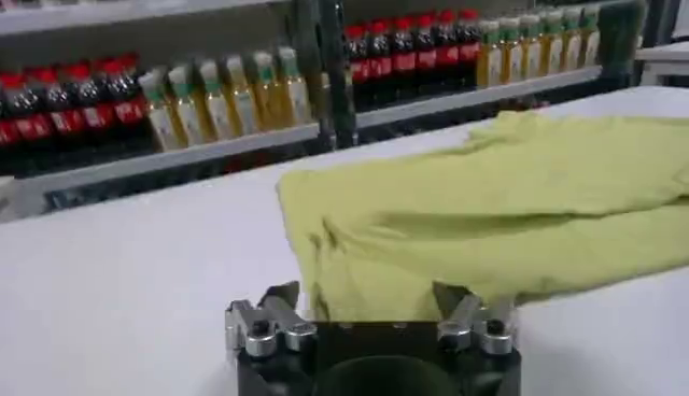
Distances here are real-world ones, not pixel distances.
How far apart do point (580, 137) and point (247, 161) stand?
2.927 feet

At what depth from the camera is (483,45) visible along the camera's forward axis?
1.096m

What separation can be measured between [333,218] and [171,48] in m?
1.077

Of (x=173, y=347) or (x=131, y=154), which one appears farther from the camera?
(x=131, y=154)

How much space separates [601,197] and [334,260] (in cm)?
25.4

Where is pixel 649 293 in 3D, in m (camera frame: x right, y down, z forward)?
(0.185, 0.055, 0.214)

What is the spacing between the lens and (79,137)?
35.07 inches

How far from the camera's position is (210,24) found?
1129 millimetres

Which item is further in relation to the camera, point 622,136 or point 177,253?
point 622,136

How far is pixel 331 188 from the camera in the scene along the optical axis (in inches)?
16.37

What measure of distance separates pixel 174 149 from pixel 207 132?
96mm

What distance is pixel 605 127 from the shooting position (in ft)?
1.607

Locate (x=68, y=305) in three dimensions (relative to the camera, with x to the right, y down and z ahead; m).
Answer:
(-0.218, 0.081, 0.277)

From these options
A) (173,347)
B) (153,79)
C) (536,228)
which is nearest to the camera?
(173,347)

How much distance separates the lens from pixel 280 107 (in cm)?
100.4

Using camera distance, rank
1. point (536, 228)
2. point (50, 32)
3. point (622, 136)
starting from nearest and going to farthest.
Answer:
point (536, 228) < point (622, 136) < point (50, 32)

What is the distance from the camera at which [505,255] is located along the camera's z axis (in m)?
0.263

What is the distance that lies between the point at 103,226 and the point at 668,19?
2727 millimetres

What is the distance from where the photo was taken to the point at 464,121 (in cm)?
135.4

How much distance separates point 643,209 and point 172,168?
3.928 ft

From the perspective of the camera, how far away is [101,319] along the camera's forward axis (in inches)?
10.10

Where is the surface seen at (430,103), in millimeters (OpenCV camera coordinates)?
(258, -302, 1084)
